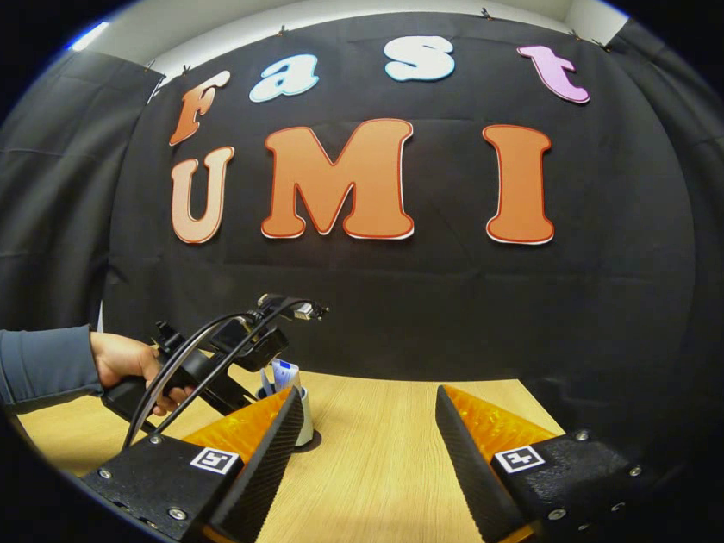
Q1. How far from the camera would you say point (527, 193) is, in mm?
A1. Approx. 451 millimetres.

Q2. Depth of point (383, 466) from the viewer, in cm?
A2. Approx. 28.7 centimetres.

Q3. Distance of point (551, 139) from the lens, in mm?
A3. Approx. 415 millimetres.

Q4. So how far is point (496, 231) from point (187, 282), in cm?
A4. Approx. 77.9 centimetres.

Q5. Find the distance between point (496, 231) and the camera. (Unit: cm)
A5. Approx. 47.9 centimetres.

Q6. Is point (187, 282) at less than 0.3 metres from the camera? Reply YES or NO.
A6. NO.

